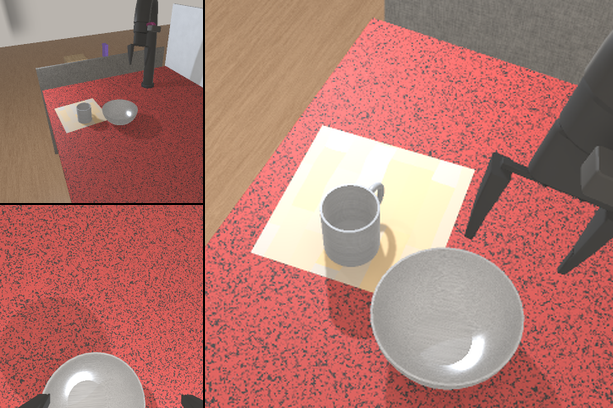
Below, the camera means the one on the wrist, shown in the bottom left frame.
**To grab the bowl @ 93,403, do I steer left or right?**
Confirmed: left.

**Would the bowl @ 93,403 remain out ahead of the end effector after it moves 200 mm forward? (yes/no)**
Yes.

